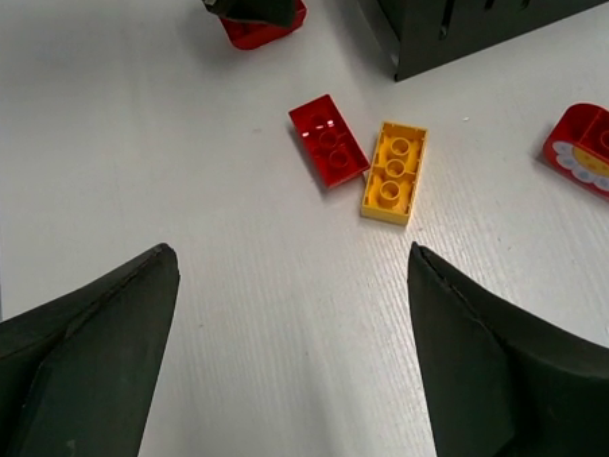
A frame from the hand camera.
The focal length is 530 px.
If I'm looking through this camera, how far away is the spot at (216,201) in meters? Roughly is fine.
0.38 metres
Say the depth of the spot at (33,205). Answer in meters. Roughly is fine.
0.39 metres
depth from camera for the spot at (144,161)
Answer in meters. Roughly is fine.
0.39 metres
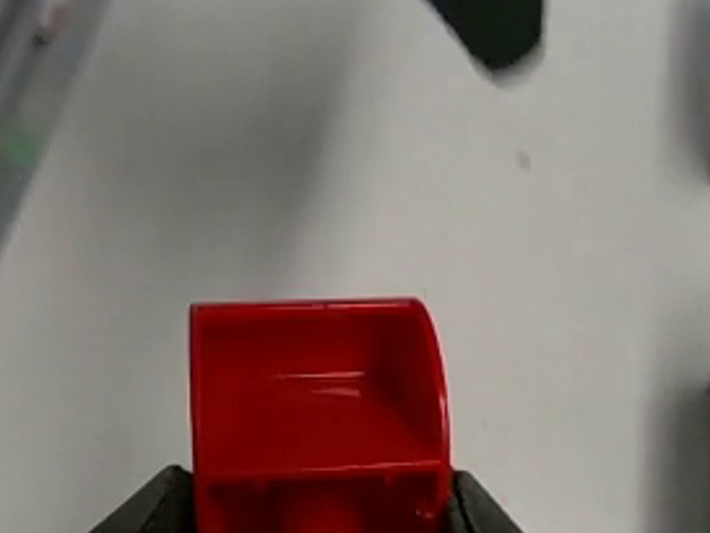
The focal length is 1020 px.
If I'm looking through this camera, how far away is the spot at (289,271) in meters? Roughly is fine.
0.44 metres
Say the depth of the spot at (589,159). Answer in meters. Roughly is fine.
0.47 metres
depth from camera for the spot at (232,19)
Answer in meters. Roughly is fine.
0.50 metres
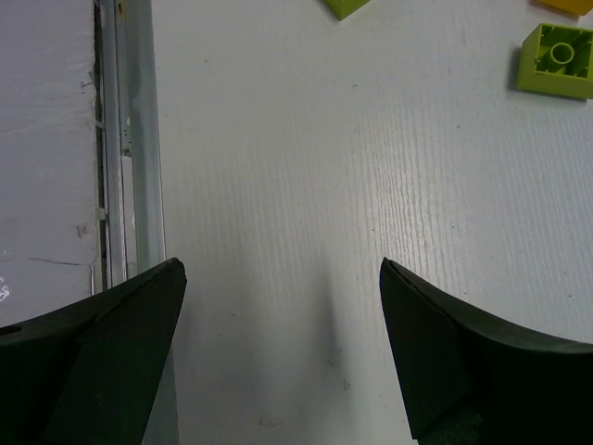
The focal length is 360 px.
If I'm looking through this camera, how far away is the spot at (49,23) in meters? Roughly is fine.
0.25 metres
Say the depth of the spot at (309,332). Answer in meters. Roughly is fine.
0.22 metres
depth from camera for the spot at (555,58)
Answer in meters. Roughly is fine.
0.22 metres
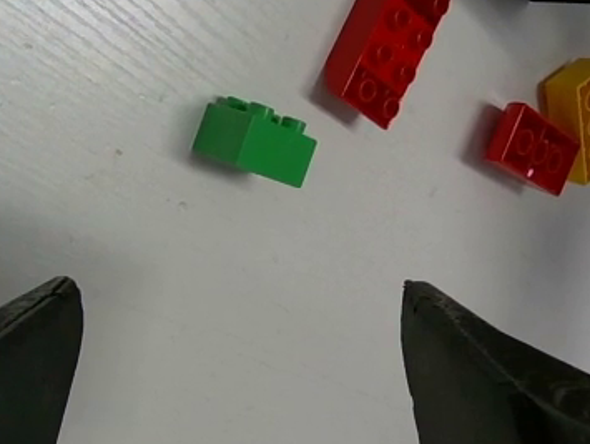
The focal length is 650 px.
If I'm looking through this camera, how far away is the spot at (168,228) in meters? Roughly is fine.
0.25 metres
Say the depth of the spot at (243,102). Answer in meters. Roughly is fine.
0.24 metres
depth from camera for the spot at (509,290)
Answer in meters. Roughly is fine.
0.41 metres
